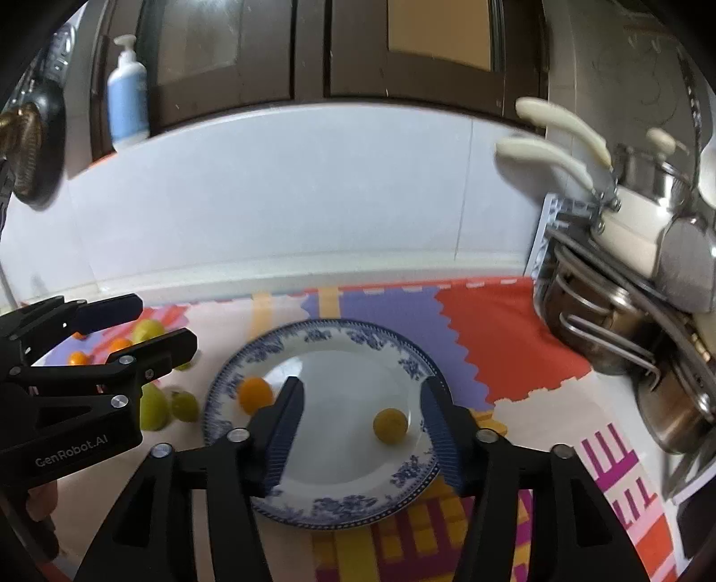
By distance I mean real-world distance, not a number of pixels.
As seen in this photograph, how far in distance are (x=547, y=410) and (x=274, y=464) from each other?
263 millimetres

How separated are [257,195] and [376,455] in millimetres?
295

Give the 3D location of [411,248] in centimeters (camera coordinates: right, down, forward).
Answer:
(6.6, -7.9, 35.5)

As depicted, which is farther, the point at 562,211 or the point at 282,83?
the point at 562,211

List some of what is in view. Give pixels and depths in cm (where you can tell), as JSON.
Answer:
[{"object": "round plate", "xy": [416, 372], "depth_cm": 25.4}, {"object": "smaller yellow fruit", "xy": [390, 425], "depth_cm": 19.4}, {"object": "blue pump bottle", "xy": [127, 96]}]

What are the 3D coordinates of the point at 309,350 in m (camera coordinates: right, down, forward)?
(-0.055, 0.044, 0.282)

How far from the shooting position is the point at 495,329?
317 millimetres

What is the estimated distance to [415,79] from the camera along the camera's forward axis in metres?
0.27

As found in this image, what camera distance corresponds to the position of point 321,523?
0.14 m

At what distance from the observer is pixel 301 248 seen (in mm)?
336

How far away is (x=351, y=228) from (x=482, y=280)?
19.8 centimetres

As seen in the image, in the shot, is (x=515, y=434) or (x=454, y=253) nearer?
(x=515, y=434)

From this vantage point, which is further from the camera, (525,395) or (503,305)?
(503,305)

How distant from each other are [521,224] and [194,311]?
1.580 feet

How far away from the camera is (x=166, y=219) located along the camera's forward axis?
0.913ft

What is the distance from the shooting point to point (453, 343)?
0.30m

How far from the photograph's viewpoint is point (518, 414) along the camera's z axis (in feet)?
0.72

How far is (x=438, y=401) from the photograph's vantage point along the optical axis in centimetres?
9.6
